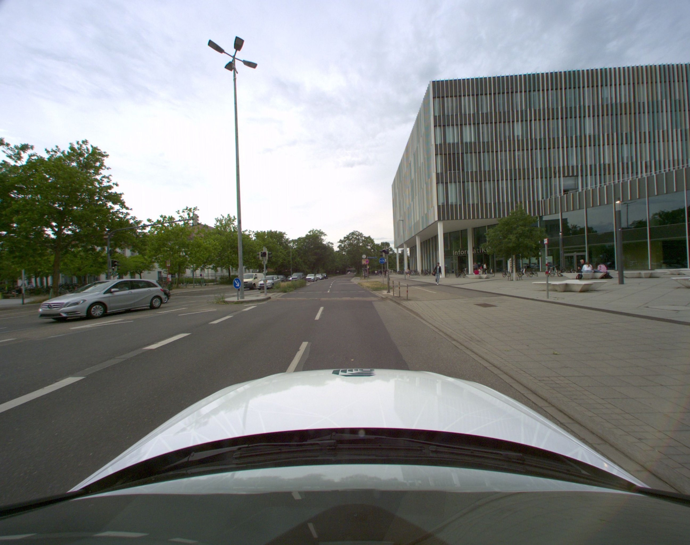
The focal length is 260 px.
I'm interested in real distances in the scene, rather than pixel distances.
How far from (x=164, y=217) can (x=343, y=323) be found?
1304 inches

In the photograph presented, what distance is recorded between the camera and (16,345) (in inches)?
242

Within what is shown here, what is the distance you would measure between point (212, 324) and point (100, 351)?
118 inches

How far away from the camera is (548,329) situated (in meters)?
5.84

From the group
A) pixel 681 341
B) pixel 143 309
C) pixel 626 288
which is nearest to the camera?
pixel 681 341

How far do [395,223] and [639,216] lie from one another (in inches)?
2026

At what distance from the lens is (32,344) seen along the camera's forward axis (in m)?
6.21

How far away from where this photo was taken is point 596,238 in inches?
1237

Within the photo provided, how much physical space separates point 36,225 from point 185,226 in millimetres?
14977

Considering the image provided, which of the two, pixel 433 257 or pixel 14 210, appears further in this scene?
pixel 433 257

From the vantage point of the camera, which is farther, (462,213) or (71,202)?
(462,213)

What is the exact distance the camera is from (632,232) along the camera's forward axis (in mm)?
28773

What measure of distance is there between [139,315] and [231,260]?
34.5 metres

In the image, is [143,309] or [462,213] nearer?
[143,309]

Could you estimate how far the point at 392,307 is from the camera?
11.4 meters

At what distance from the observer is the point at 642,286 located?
38.3 feet

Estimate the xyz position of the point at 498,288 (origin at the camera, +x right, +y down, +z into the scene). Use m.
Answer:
(8.81, 1.04, 15.27)

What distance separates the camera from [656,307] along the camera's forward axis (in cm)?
712

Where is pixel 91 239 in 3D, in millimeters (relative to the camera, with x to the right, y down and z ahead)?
(-20334, -2421, 20359)

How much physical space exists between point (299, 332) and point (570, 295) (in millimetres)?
10990

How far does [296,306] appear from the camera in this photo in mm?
12332

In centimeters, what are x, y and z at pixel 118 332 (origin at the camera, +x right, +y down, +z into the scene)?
(-667, 175, 745)

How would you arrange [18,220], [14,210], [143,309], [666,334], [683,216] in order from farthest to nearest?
[683,216]
[18,220]
[14,210]
[143,309]
[666,334]
